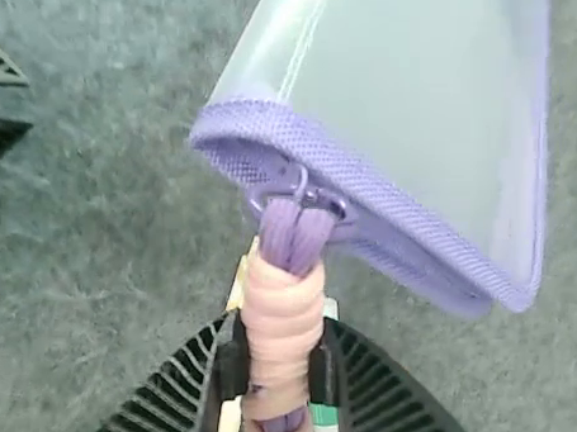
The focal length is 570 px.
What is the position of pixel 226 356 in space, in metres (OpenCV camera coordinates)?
(-0.012, 0.028, 0.113)

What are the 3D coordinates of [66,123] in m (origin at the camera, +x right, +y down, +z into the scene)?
(-0.090, -0.037, 0.240)

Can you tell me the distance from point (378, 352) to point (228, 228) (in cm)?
16.0

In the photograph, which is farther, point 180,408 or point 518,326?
point 518,326

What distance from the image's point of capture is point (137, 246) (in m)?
0.254

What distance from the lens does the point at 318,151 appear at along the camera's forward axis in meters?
0.132

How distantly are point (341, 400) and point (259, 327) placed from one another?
2.5cm

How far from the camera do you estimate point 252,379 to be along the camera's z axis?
0.122 m

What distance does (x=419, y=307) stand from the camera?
30.0 centimetres

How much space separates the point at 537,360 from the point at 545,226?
0.080 meters

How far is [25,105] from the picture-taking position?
23.5cm

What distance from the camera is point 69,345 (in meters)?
0.252

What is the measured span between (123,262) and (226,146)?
0.134m

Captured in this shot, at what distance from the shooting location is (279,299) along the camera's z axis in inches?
4.52

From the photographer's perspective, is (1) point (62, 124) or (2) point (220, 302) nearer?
(1) point (62, 124)

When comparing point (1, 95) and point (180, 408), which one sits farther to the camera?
point (1, 95)

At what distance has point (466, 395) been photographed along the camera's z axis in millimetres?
316

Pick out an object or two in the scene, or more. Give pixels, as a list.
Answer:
- pouch (410, 88)
